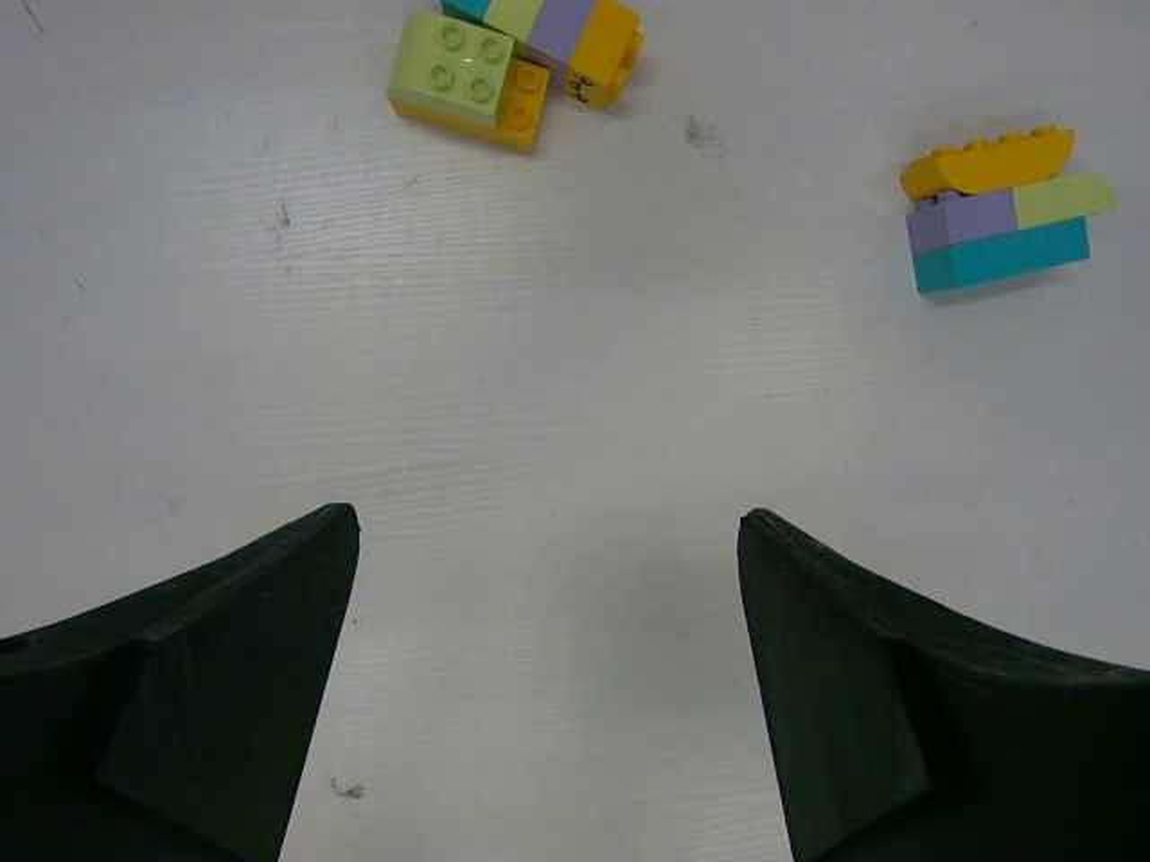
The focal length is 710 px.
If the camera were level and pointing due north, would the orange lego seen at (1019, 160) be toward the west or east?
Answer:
east
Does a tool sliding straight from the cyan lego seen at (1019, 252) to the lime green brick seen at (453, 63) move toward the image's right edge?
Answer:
no
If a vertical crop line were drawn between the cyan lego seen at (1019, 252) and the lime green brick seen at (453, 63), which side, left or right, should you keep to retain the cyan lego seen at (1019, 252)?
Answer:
right
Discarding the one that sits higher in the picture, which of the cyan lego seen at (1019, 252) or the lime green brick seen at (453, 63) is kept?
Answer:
the cyan lego
